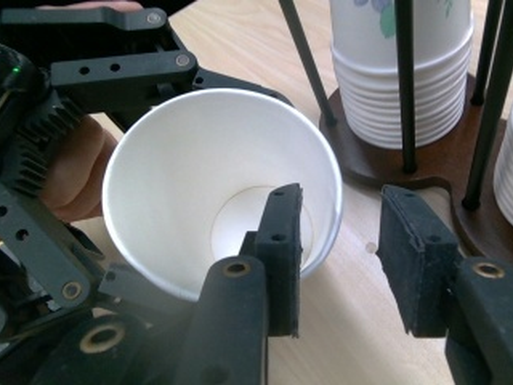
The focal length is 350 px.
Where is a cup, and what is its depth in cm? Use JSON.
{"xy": [225, 145], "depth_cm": 13.9}
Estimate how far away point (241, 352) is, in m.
0.05
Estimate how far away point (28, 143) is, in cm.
11.7
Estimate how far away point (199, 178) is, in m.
0.14
